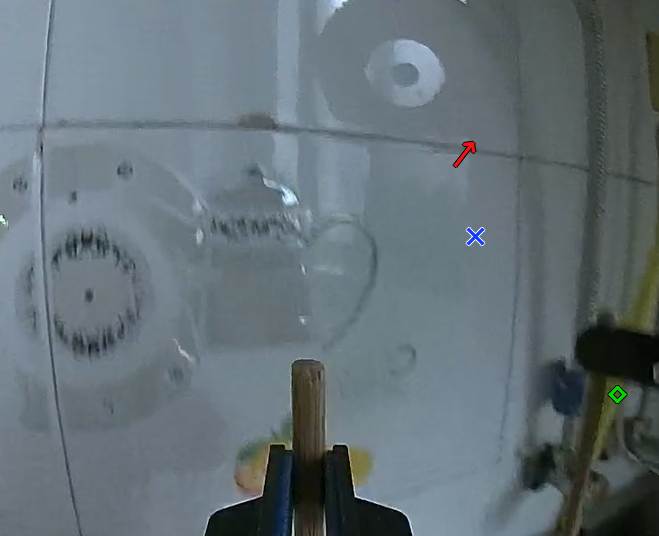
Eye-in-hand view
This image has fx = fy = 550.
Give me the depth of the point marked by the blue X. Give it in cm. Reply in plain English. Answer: Somewhere near 38.3cm.
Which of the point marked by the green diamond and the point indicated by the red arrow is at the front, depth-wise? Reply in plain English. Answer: The point indicated by the red arrow is nearer the lens.
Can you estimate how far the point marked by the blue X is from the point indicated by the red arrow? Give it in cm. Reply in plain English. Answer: approx 6.7cm
